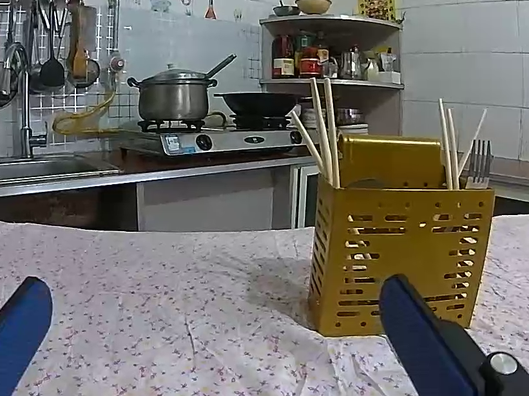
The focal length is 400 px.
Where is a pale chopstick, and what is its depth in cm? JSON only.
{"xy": [458, 172], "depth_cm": 33.8}
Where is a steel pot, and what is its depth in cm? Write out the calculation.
Position in the image: (172, 94)
Edge pixels: (181, 69), (193, 121)
Size in pixels = √((193 - 181)² + (121 - 69)²) = 53 px
Real size ≈ 18.0 cm
Distance = focal length × real size / size in pixels = 400 × 18.0 / 53 = 135.8 cm
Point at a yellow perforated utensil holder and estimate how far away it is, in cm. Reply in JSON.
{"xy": [430, 236], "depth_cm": 28.9}
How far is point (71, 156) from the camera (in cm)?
138.8
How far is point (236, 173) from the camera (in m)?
1.338
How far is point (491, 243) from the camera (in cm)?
48.7
